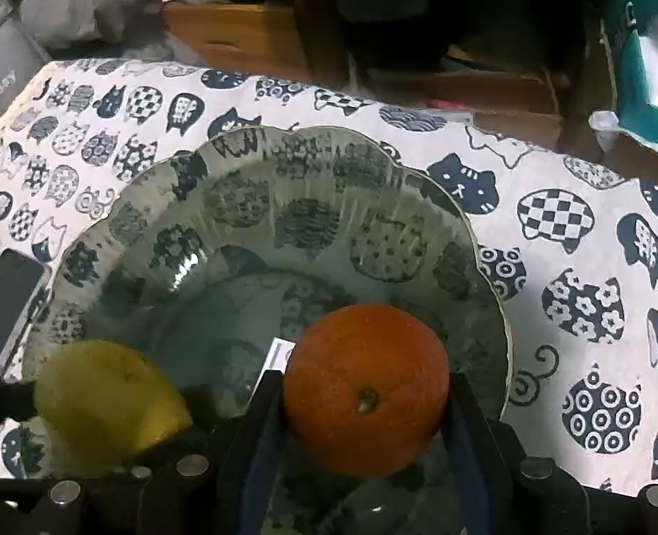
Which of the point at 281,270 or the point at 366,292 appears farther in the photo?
the point at 281,270

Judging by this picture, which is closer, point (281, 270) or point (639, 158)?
point (281, 270)

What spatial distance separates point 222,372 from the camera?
22.2 centimetres

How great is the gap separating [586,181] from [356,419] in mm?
183

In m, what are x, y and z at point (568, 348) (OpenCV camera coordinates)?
(0.100, 0.034, 0.161)

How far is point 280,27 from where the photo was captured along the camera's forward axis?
0.640 meters

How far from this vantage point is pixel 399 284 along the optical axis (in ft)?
0.680

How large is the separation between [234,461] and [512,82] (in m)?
0.640

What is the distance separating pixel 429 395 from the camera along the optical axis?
0.317ft

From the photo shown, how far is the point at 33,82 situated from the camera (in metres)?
0.393

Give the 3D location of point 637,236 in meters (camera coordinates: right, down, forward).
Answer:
(0.148, -0.016, 0.173)

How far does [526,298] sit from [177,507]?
0.162 metres

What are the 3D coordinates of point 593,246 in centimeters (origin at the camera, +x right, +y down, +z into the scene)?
(12.5, -1.0, 17.9)

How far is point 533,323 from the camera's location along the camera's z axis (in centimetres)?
17.0

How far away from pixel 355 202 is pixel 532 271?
9.9 centimetres

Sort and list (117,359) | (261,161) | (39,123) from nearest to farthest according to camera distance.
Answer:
(117,359) < (261,161) < (39,123)

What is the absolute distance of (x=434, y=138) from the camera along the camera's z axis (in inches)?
9.01

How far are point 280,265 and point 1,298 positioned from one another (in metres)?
0.239

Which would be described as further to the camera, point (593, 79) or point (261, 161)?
point (593, 79)

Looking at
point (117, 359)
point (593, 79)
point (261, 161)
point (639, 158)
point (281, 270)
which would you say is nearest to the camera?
point (117, 359)

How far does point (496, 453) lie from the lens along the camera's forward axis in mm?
75

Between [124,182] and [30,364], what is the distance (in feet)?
0.496

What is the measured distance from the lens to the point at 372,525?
0.529ft
